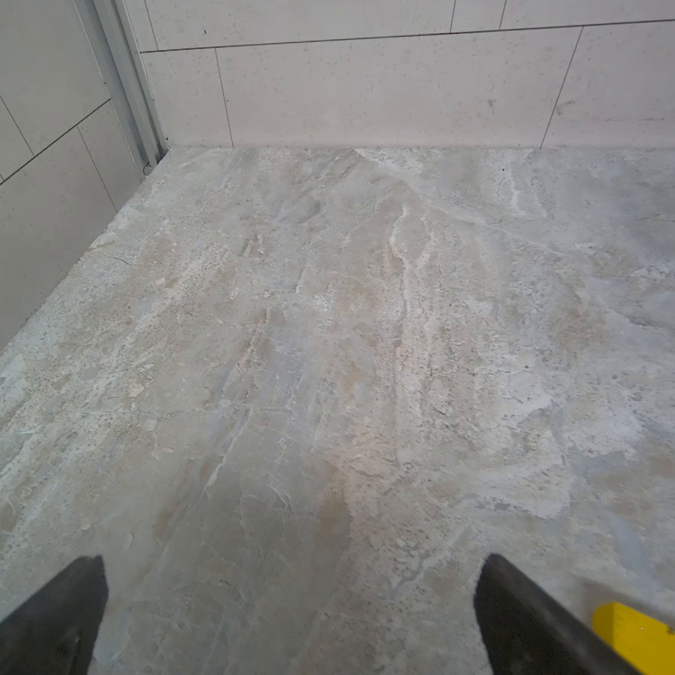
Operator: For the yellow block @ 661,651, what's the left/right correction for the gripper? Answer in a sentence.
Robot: The lateral shift required before the jaws line up with the yellow block @ 661,651 is 11.3 cm right.
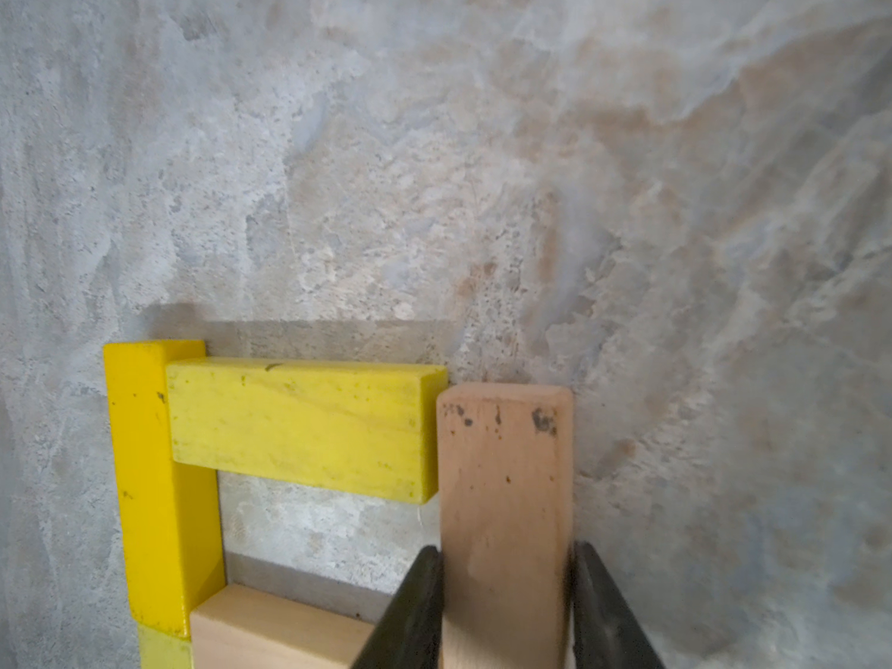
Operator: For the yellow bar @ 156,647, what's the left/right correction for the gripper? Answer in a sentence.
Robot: The lateral shift required before the jaws line up with the yellow bar @ 156,647 is 12.1 cm left.
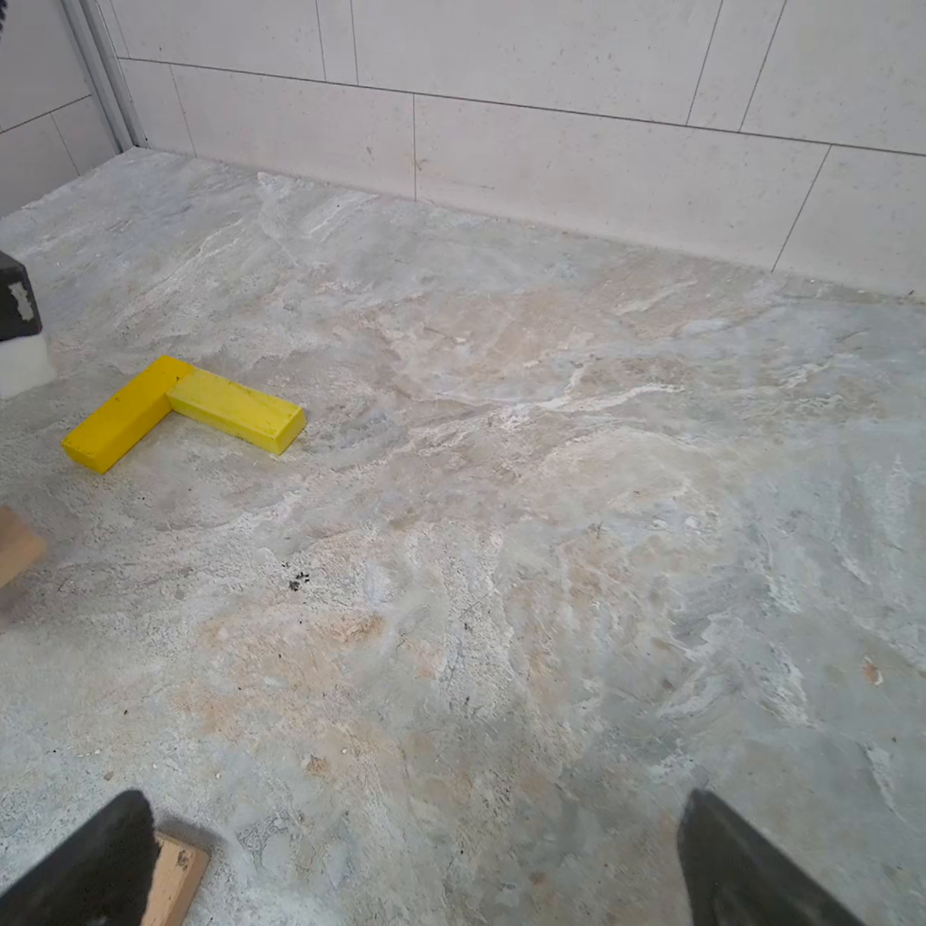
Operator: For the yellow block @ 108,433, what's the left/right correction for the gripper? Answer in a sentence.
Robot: The lateral shift required before the jaws line up with the yellow block @ 108,433 is 18.5 cm left.
